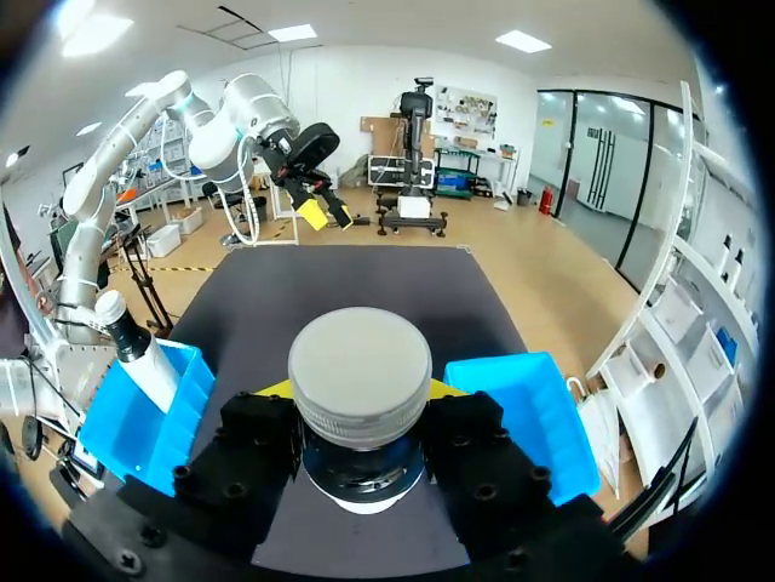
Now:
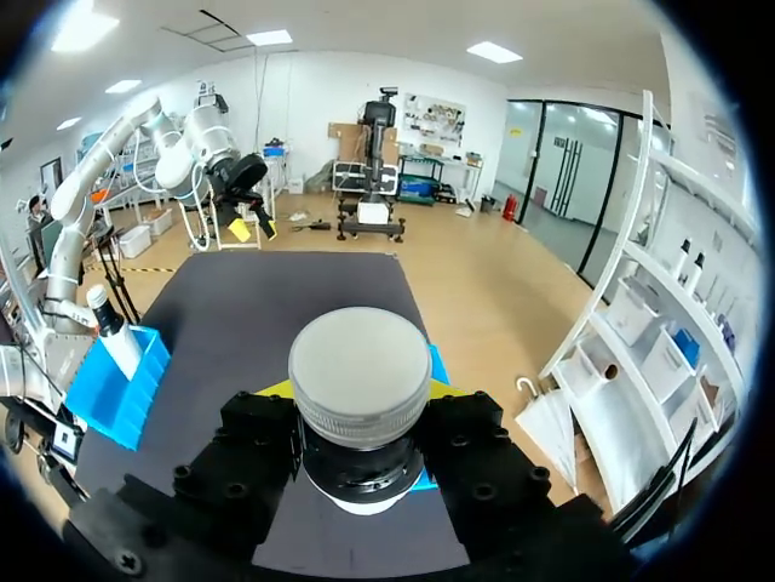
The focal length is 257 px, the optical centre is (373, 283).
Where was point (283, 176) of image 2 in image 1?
hidden
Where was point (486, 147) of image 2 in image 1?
[519, 139]
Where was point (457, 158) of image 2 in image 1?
[491, 150]
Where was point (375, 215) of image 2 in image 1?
[417, 209]
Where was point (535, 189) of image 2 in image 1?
[569, 182]
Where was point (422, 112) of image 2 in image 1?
[454, 104]
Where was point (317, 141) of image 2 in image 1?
[349, 136]
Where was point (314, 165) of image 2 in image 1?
[347, 160]
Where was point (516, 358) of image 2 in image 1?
[565, 357]
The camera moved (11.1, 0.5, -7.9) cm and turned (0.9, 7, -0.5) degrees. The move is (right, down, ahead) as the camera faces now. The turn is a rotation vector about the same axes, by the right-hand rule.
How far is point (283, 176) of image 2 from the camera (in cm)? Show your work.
Same point in image 1: hidden, so can't triangulate
Estimated depth ≈ 372.2 cm
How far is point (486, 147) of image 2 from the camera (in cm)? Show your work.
Same point in image 1: (519, 139)
Lens distortion: too large to triangulate
Estimated depth ≈ 412.2 cm
